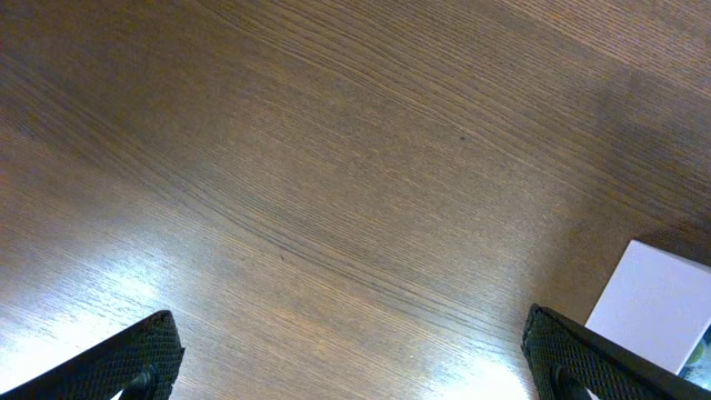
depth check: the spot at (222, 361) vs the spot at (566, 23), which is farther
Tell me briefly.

I think the spot at (222, 361).

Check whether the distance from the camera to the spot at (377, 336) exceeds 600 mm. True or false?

false

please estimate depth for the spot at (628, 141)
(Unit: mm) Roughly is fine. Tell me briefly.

297 mm, roughly.

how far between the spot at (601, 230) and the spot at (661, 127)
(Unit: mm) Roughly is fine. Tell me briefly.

About 96 mm, straight-line.

